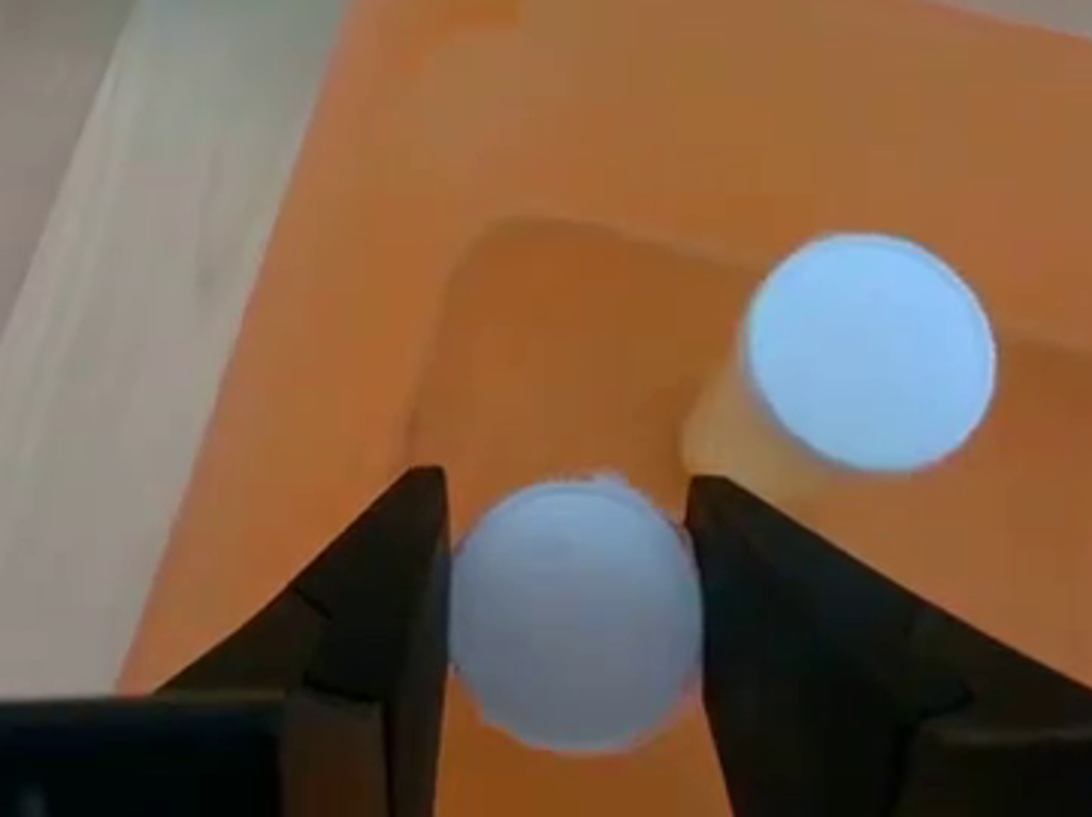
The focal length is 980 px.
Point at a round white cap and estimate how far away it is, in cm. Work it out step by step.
Location: (576, 576)
Edge pixels: (576, 482), (576, 751)
Size in the image = 751 - 482 = 269 px
Physical size ≈ 2.6 cm
Distance from the camera = focal length · physical size / size in the image = 980 · 2.6 / 269 = 9.5 cm
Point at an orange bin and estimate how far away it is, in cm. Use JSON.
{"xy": [627, 107], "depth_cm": 14.8}
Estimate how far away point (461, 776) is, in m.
0.154
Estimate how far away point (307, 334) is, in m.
0.170
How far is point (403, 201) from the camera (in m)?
0.167
